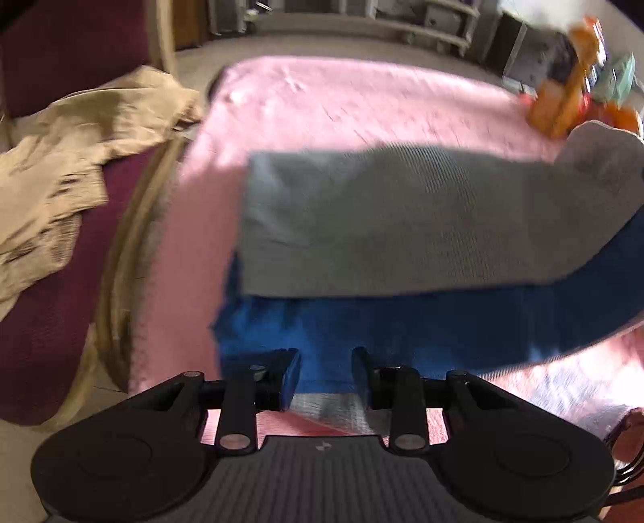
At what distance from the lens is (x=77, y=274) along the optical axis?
0.509 ft

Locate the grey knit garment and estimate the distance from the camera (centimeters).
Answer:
(403,217), 20.8 centimeters

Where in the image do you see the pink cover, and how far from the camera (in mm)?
(342,105), 356 mm

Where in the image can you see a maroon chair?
(52, 330)

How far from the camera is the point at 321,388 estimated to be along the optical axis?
0.171 meters

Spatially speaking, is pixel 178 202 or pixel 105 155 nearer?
pixel 105 155

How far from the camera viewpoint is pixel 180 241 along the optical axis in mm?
226

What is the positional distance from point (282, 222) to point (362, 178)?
72 mm

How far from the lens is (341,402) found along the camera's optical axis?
0.169 m

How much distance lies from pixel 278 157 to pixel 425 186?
0.122 metres

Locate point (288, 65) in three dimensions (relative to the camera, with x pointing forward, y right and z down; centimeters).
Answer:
(41.7, -6.4, -37.8)

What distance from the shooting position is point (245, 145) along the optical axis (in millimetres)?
293

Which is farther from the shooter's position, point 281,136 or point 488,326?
point 281,136

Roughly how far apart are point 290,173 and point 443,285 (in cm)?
14.3

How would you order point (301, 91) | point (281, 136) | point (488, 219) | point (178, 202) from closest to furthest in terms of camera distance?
point (488, 219)
point (178, 202)
point (281, 136)
point (301, 91)

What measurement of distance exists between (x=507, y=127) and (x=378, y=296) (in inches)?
17.93

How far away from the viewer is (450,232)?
0.203m

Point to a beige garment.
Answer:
[69,161]

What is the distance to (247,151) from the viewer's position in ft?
0.943

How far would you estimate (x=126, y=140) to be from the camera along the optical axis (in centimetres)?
19.0

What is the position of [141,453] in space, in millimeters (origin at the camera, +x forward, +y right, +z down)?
(48, -40, 38)
